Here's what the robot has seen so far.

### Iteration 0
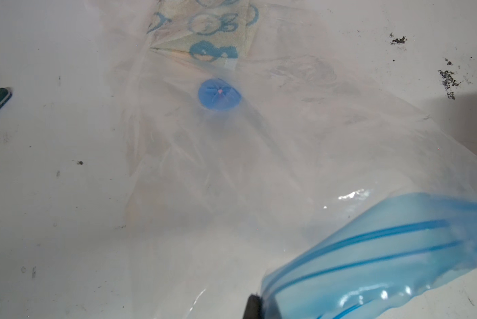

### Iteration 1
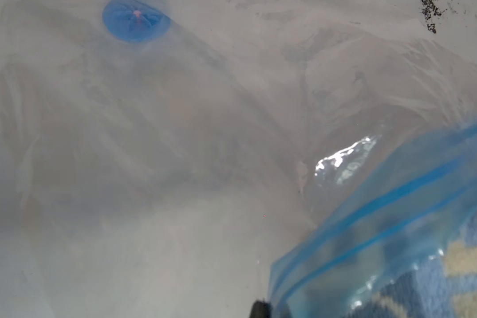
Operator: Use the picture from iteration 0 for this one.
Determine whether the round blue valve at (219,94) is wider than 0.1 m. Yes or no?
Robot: No
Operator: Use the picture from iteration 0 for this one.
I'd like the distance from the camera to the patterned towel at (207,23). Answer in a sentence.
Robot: The estimated depth of the patterned towel at (207,23) from the camera is 0.330 m.
